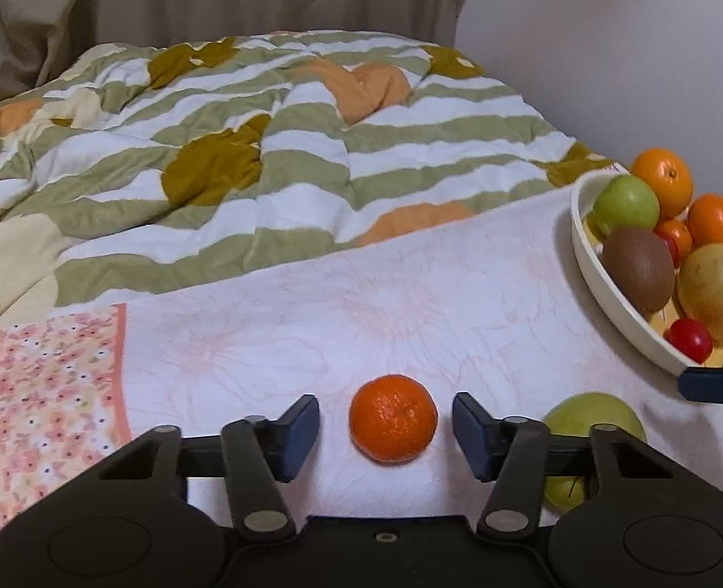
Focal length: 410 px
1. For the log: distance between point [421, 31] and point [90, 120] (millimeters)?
1084 millimeters
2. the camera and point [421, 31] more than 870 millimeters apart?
yes
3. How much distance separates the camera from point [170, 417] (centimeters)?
16.5 centimeters
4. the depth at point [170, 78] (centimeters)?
72.9 centimeters
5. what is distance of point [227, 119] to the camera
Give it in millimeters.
623 millimeters
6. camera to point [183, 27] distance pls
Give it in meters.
0.926 meters
